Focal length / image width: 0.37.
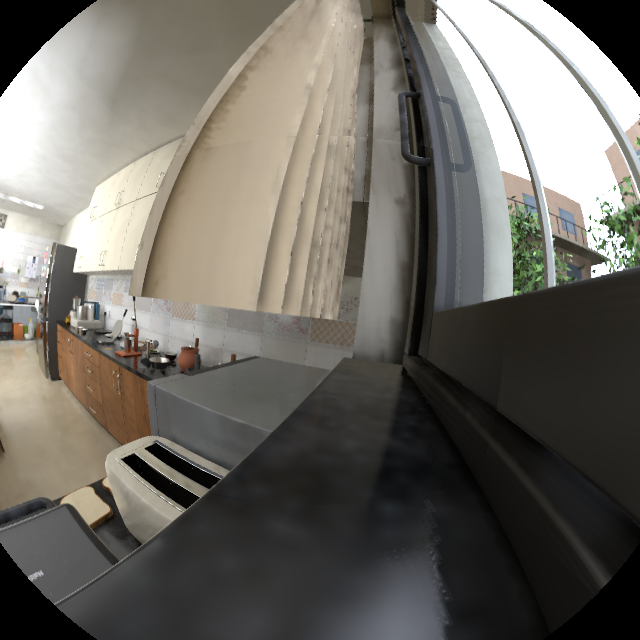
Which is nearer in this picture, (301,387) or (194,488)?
(194,488)

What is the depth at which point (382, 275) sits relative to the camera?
0.267 m

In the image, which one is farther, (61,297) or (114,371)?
(61,297)

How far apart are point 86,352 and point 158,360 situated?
95.9 cm

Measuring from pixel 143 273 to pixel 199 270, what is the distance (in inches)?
0.99

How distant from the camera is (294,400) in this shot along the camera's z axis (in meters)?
0.453

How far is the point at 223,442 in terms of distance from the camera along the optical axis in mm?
332

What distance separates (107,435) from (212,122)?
2.541m

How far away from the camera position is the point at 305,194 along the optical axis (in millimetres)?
141

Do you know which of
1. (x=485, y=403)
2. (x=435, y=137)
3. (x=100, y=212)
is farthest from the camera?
(x=100, y=212)

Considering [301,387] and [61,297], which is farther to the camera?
[61,297]

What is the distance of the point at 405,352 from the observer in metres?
0.251

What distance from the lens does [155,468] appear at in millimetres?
257

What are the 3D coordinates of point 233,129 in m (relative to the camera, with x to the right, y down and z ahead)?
(-0.045, -0.100, 0.089)

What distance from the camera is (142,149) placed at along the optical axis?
1.412m

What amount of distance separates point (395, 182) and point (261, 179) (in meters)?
0.245

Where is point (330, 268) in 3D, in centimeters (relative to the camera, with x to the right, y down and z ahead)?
(1.0, -4.9, 22.0)

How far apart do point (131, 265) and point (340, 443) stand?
2067mm

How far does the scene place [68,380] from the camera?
154.8 centimetres

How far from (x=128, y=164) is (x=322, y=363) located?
116.44 inches

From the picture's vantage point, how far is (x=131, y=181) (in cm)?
151.9

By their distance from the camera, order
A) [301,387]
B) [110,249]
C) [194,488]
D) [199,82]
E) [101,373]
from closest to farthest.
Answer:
1. [194,488]
2. [301,387]
3. [199,82]
4. [101,373]
5. [110,249]

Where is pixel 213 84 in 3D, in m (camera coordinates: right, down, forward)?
(-0.701, -1.550, 0.866)
